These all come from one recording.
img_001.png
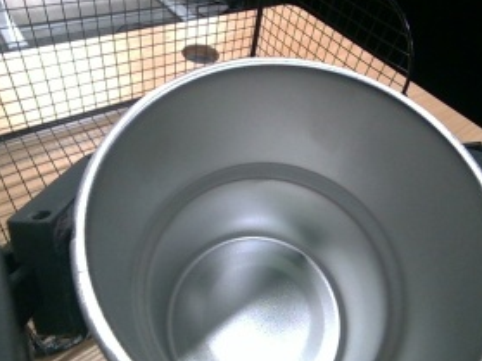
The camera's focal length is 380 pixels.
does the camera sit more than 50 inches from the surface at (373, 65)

no

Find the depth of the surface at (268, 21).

22.9 inches

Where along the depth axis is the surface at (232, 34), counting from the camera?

21.2 inches

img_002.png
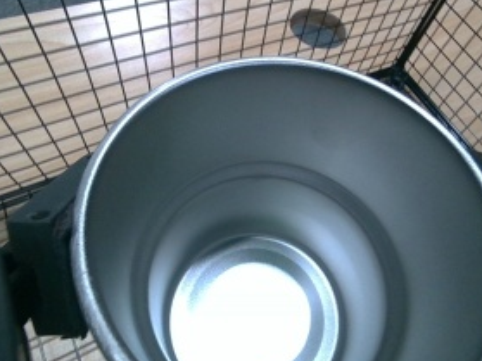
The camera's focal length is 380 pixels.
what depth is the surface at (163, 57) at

10.6 inches

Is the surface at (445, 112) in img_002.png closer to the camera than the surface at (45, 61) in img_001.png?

yes

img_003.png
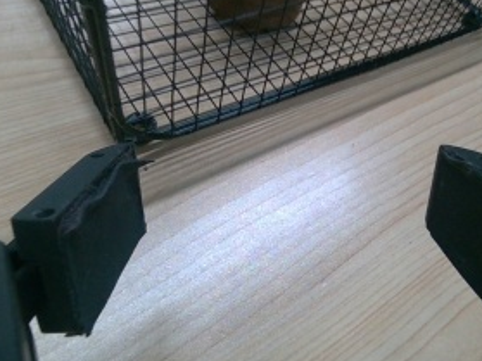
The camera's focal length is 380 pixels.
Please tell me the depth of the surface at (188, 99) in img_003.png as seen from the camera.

8.2 inches

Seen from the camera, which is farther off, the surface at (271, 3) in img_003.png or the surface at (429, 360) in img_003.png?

the surface at (271, 3) in img_003.png

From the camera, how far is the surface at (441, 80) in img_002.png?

11.3 inches

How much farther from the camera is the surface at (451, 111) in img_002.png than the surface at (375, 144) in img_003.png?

2.3 inches

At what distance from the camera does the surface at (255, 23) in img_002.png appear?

11.8 inches

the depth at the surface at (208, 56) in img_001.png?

19.4 inches

